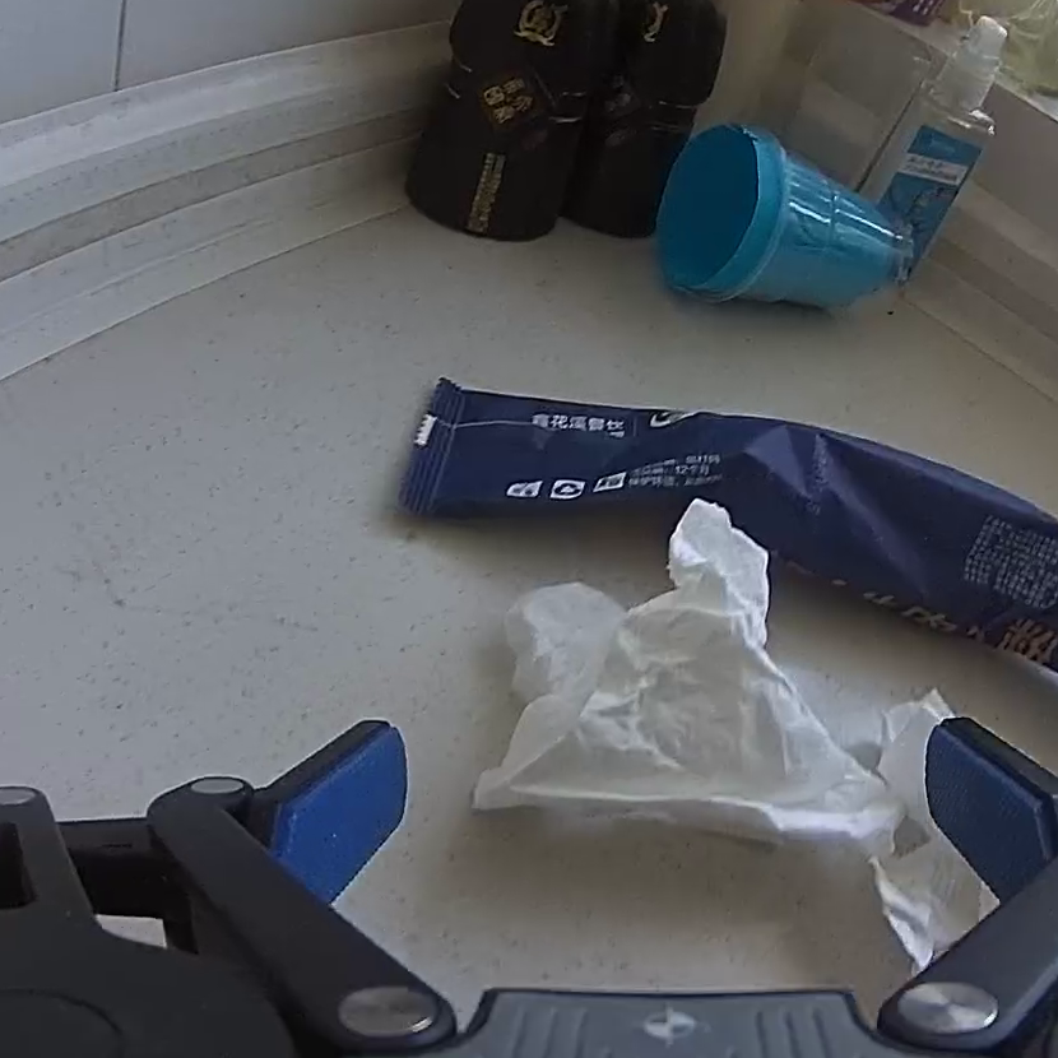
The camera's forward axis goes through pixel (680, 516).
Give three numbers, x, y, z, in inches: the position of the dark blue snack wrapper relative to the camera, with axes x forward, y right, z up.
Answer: (10.0, 2.8, -0.3)
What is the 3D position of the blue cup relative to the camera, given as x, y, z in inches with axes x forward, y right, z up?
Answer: (12.7, 1.3, 4.0)
